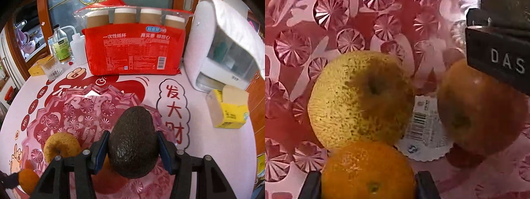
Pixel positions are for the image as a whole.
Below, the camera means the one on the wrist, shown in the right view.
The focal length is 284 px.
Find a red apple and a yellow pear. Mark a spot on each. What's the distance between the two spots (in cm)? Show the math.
Red apple: pixel (481, 113), depth ≈ 15.9 cm
Yellow pear: pixel (360, 102), depth ≈ 15.4 cm
Offset in the image plane ≈ 7.3 cm
Depth offset = 15.9 - 15.4 = 0.5 cm
Distance = sqrt(offset in the image plane^2 + depth offset^2) = sqrt(7.3^2 + 0.5^2) = 7.3 cm
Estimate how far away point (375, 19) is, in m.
0.228
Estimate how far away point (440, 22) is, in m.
0.233
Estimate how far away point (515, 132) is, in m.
0.162
